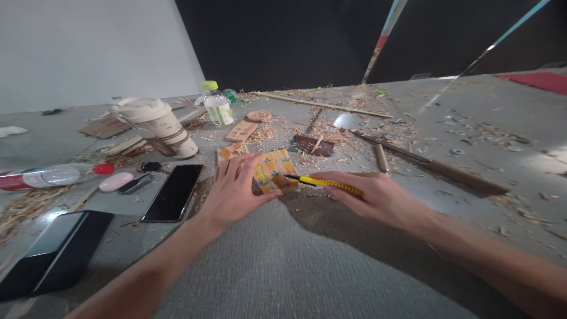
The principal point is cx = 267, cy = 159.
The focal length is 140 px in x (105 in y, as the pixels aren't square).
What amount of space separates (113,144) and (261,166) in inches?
20.40

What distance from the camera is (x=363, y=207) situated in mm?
180

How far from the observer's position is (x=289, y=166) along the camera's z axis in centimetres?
28.5

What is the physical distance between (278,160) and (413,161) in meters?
0.33

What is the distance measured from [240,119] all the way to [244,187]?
397 millimetres

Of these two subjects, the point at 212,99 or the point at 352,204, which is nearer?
the point at 352,204

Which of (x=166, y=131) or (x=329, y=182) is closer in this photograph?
(x=329, y=182)

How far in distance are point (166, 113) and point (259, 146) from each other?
0.23 metres

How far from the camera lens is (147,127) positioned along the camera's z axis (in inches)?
10.34

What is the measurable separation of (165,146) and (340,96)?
69.8 centimetres

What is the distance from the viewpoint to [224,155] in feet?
1.20

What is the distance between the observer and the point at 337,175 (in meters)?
0.21

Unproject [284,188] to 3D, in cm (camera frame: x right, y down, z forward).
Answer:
(3.4, 7.7, 27.9)

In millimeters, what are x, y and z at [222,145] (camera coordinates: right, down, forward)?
(-132, -55, 412)

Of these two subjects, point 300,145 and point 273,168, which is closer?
point 273,168

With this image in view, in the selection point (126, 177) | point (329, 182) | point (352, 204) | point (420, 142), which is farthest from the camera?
point (420, 142)

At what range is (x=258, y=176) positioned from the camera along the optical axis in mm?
274

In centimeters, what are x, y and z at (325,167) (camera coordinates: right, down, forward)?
(13.8, 2.5, 33.1)

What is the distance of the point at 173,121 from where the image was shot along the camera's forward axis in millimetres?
293

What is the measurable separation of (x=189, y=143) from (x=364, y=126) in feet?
1.71

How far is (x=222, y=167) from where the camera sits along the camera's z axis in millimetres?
243

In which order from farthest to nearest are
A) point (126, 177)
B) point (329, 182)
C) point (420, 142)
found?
point (420, 142) → point (126, 177) → point (329, 182)

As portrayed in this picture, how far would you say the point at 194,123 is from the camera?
51.0cm
